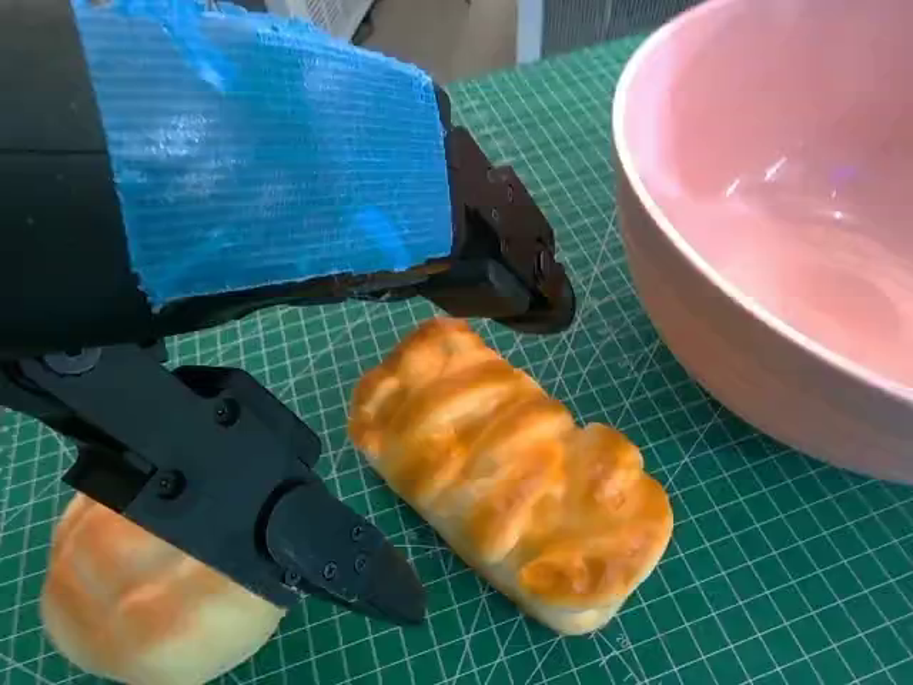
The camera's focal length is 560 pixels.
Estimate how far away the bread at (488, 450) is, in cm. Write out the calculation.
Actual size ~ 10.5 cm
Endpoints: (384, 361), (640, 581)
Size in the image = sqrt((640 - 384)**2 + (581 - 361)**2) = 338 px
Distance from the camera = focal length * actual size / size in the image = 560 * 10.5 / 338 = 17.4 cm
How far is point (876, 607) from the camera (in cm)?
17.3
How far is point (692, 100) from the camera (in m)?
0.222
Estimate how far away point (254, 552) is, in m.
0.084
